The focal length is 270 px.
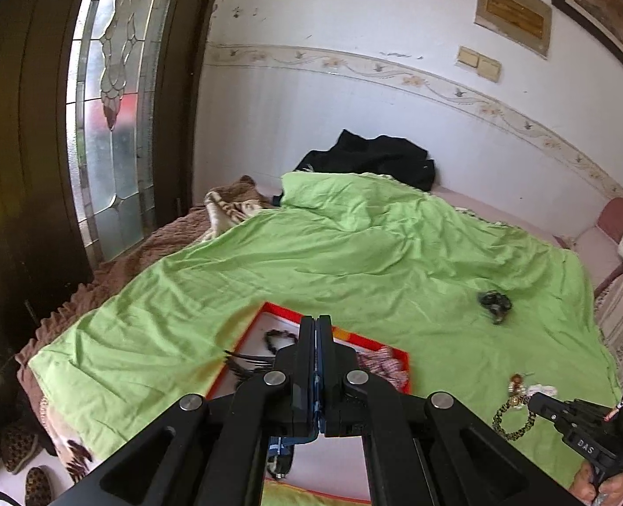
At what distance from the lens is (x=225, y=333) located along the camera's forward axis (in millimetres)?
394

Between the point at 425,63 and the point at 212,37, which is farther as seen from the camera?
the point at 212,37

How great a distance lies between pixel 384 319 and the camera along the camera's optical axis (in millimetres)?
524

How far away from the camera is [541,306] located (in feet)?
1.979

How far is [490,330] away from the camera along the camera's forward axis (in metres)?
0.537

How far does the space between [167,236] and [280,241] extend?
0.934 feet

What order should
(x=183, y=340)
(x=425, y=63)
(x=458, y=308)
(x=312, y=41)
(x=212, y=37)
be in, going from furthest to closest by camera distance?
1. (x=212, y=37)
2. (x=312, y=41)
3. (x=425, y=63)
4. (x=458, y=308)
5. (x=183, y=340)

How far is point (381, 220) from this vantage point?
0.732 m

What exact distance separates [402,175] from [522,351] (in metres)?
0.620

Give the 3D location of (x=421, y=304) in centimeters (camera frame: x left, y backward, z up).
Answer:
(-25.5, -58.3, -12.0)

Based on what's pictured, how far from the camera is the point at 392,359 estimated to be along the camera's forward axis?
39.5 cm

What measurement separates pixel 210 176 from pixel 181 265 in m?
0.823

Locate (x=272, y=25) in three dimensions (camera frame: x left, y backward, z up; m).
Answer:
(0.159, -0.782, 0.903)

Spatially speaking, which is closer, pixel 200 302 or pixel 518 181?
pixel 200 302

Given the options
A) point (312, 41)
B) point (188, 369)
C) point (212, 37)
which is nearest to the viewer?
point (188, 369)

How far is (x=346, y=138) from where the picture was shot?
81.1 centimetres

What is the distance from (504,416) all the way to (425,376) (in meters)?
0.195

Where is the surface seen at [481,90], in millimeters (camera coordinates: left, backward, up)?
(-606, -693, 582)

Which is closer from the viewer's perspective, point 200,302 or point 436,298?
point 200,302

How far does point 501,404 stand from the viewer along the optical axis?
363 millimetres

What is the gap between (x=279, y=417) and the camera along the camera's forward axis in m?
0.067

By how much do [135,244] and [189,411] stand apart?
3.555 ft

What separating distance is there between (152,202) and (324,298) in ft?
2.763
